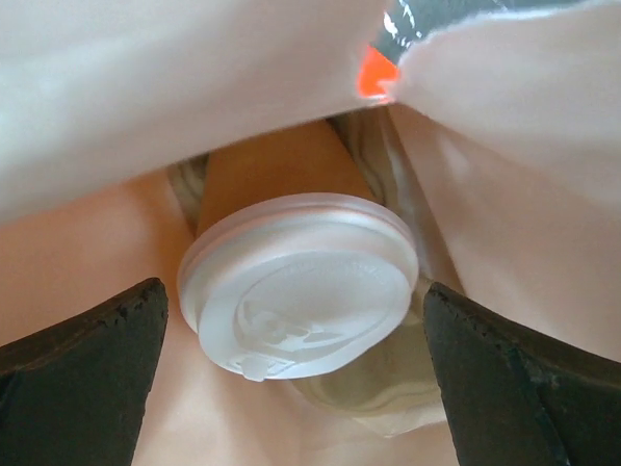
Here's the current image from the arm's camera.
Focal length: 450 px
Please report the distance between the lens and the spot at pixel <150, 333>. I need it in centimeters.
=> 13.0
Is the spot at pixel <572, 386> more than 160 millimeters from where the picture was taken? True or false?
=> False
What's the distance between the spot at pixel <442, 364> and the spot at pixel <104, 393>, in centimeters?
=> 8.9
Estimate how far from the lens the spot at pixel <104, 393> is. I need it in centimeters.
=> 10.1
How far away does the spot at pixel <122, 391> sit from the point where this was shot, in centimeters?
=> 11.1
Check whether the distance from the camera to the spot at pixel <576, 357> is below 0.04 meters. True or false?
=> False
